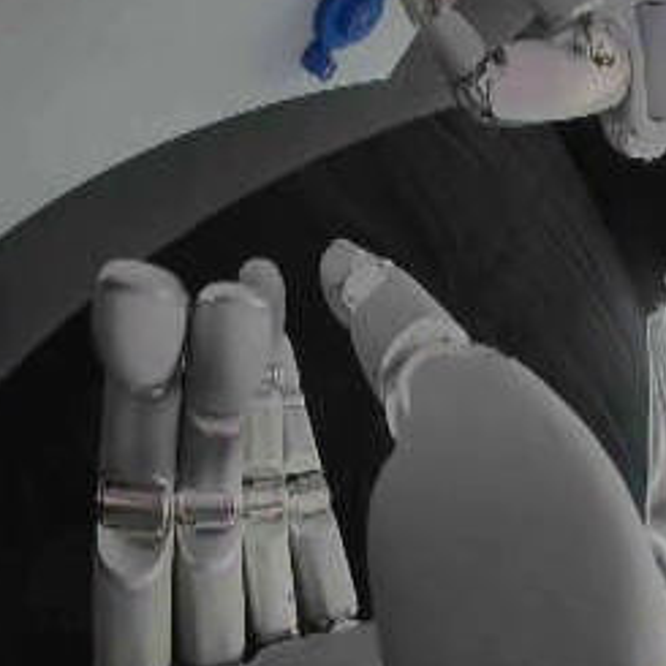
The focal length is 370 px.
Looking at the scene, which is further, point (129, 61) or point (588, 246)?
point (588, 246)

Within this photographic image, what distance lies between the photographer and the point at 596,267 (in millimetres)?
1667

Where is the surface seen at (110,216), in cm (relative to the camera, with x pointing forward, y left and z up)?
(23.5, 15.8, 7.1)

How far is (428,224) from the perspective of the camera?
111.1cm

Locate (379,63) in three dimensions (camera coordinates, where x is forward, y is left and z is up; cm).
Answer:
(35.8, -4.4, 23.1)

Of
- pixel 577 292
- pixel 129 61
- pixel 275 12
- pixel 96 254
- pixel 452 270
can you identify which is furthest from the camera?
pixel 577 292

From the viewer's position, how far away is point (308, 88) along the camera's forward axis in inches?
11.70

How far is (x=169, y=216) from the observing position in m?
0.301

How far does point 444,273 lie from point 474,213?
1.002ft

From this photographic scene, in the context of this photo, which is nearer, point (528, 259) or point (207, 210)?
point (207, 210)

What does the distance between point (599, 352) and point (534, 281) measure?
527 millimetres

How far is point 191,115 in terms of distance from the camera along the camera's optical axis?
0.218 meters

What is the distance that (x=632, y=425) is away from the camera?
4.813 ft

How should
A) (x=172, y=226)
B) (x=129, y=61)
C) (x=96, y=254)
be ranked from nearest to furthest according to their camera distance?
(x=129, y=61) → (x=96, y=254) → (x=172, y=226)

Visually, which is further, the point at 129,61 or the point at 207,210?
the point at 207,210

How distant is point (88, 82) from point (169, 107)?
6.1 centimetres

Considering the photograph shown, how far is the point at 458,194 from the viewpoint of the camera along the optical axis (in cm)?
122.7

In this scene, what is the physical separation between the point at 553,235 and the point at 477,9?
53.48 inches

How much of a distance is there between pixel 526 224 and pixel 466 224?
406 mm

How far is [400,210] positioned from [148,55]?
3.201 feet

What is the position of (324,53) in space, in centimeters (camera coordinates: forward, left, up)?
(24.7, 0.8, 16.6)

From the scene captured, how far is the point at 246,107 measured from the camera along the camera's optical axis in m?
0.255

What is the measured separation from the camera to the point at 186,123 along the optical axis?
0.219 metres
